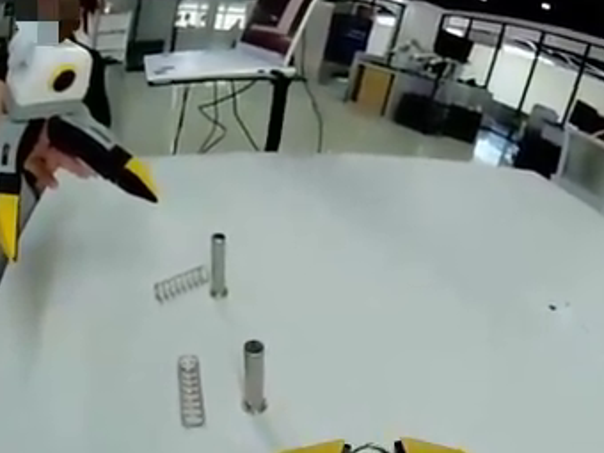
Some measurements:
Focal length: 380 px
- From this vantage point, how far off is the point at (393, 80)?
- It's 448.8 centimeters away.
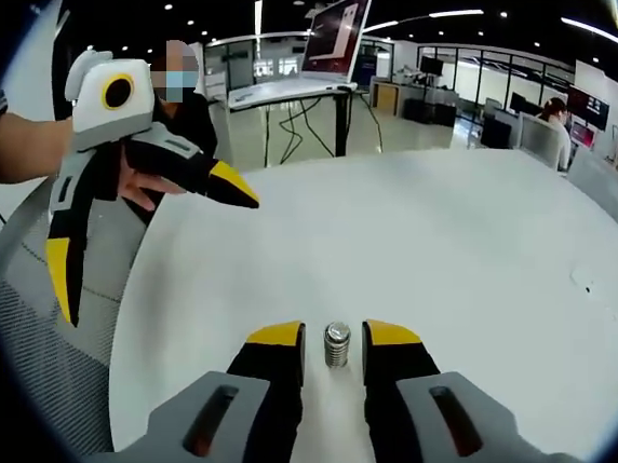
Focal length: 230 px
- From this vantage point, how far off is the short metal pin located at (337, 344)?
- It's 11.6 centimeters away.
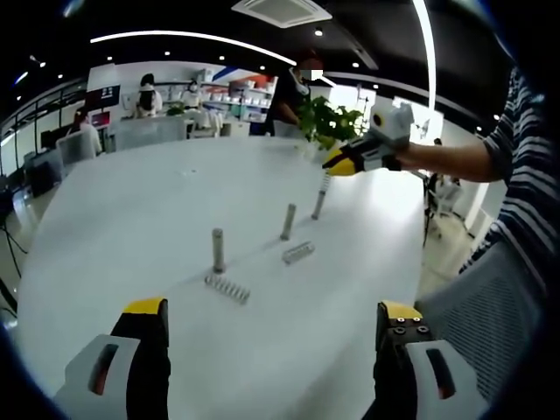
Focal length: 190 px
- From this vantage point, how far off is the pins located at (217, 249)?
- It's 19.2 centimeters away.
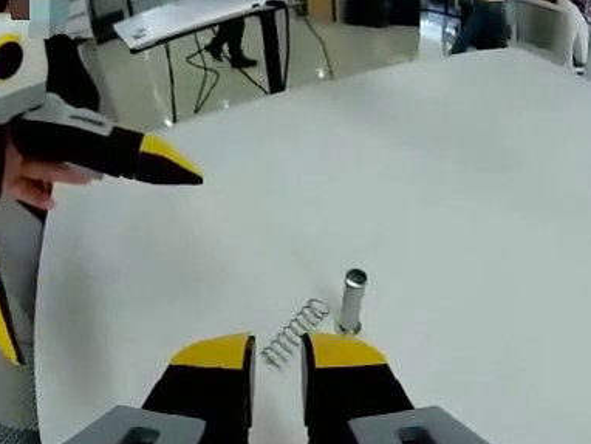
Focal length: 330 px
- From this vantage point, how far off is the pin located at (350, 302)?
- It's 17.2 centimeters away.
